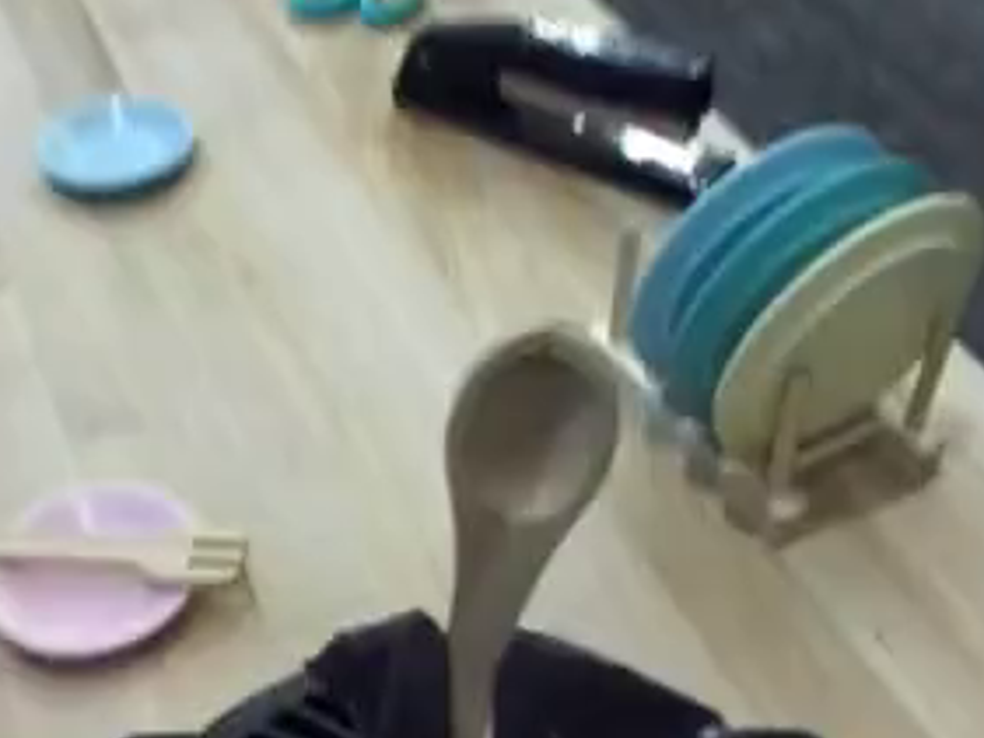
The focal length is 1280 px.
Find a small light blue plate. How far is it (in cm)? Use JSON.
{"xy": [120, 138], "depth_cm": 65.2}
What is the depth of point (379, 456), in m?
0.509
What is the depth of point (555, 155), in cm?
63.6
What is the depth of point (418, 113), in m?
0.669
